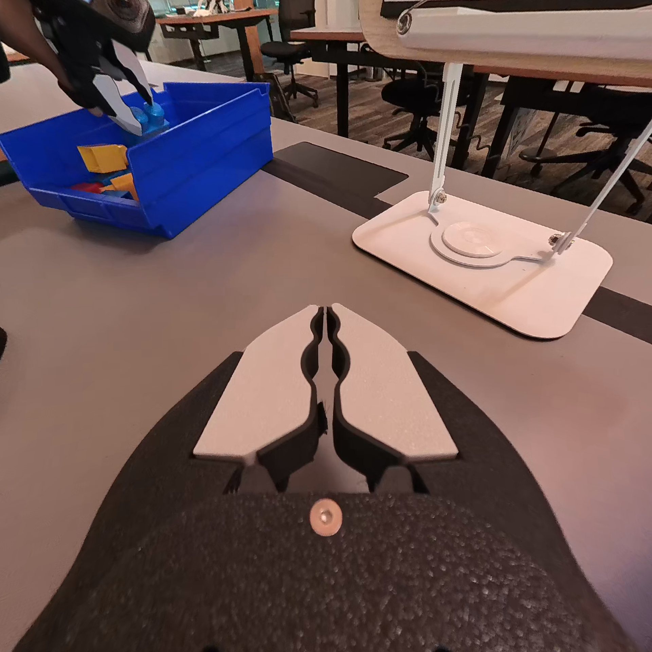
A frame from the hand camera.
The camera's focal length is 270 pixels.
I need the actual distance from the point at column 646, row 227 to the point at column 627, row 140, not the on-screen one.
[1] 75.2 inches
[2] 35.3 inches
=> [1] 75.2 inches
Judging from the image, how far is the point at column 36, row 610 from the point at column 479, row 359?
[1] 17.8 inches
[2] 27.4 inches
[3] 11.6 inches
[4] 42.0 inches
=> [3] 11.6 inches
depth of the point at column 651, row 468 relative to the point at column 377, row 371, how much more
[1] 1.8 inches
[2] 2.8 inches
=> [2] 2.8 inches
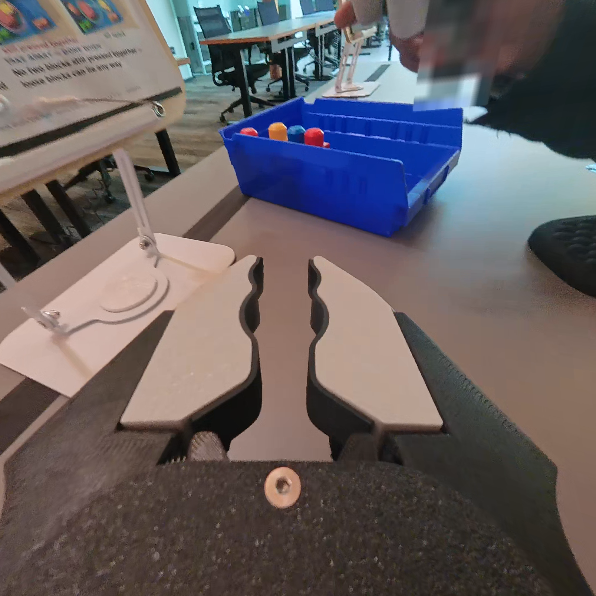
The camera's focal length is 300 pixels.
I need the actual distance from the point at column 188, row 366 to the point at column 133, row 364, not the on-screen one.
=> 0.5 inches
Judging from the image, how far is the point at column 468, row 370 from the point at column 186, row 0?
[1] 186.5 inches
[2] 274.9 inches
=> [2] 274.9 inches
depth of the point at column 226, row 116 relative to the point at column 133, row 364, how much more
[1] 510.9 inches
[2] 133.6 inches
[3] 261.3 inches
[4] 998.9 inches
=> [2] 133.6 inches
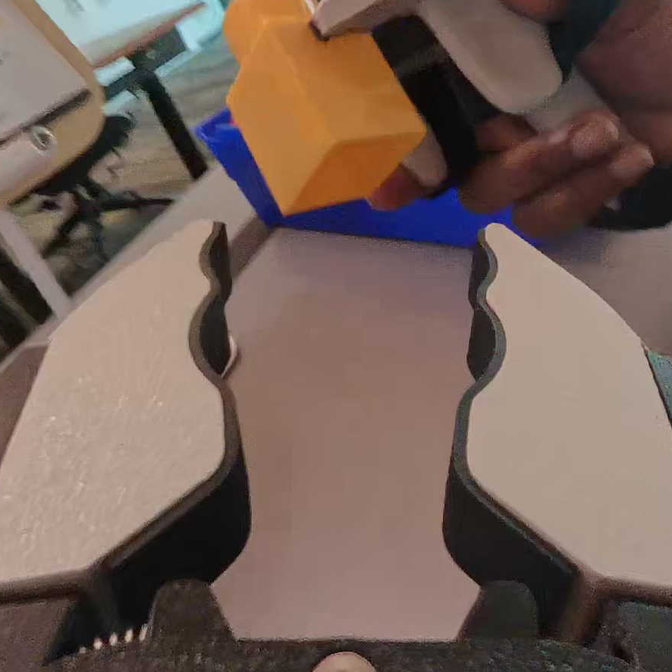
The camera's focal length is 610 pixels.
I need the actual distance from the point at column 664, row 194 to the point at column 398, row 221, not the on-screen one.
[1] 17.6 inches
[2] 8.7 inches
[3] 72.8 inches
[4] 35.8 inches
=> [2] 8.7 inches
Judging from the image, how far is the point at column 195, row 262 from the point at column 631, row 531?
[1] 23.4 inches
[2] 3.1 inches
[3] 11.9 inches
[4] 6.1 inches
=> [2] 3.1 inches
depth of the point at column 533, row 213 relative to the point at column 195, row 262, how much more
[1] 2.7 inches
[2] 4.3 inches
[3] 6.8 inches
[4] 10.8 inches
=> [2] 4.3 inches
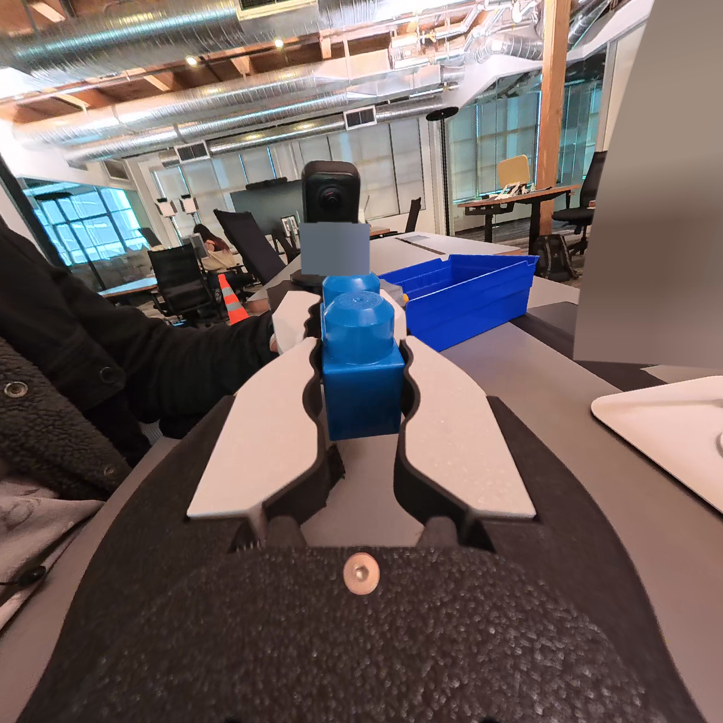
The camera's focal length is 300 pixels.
I need the actual distance from the point at column 457, row 30 to the point at column 316, row 452, not the on-screen one.
[1] 359.3 inches
[2] 250.0 inches
=> [2] 250.0 inches
Judging from the image, how far is the point at column 438, row 44 from the point at column 8, row 385?
[1] 253.9 inches
[2] 161.5 inches
=> [1] 253.9 inches
depth of the point at column 438, row 44 relative to the point at column 8, row 385, how much more
[1] 107.6 inches
[2] 165.9 inches
[3] 69.8 inches
=> [2] 165.9 inches
